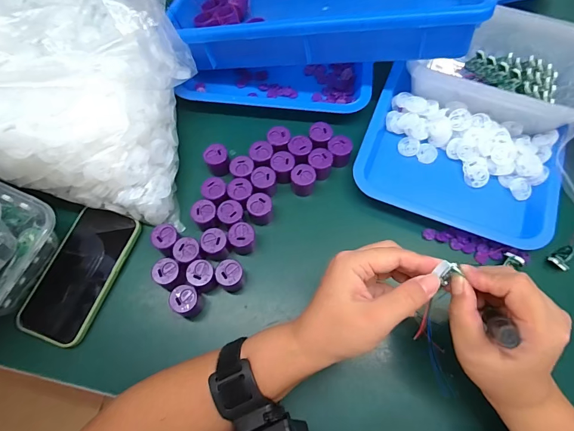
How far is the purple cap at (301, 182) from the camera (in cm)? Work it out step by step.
Edges: (303, 163), (303, 196)
True size ≈ 3.9 cm
Size in pixels = 196 - 163 = 33 px
Focal length ≈ 360 px
Depth = focal length * true size / size in pixels = 360 * 3.9 / 33 = 42.5 cm
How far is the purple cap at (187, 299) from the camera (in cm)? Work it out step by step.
Edges: (168, 301), (202, 301)
True size ≈ 3.6 cm
Size in pixels = 202 - 168 = 34 px
Depth = focal length * true size / size in pixels = 360 * 3.6 / 34 = 38.1 cm
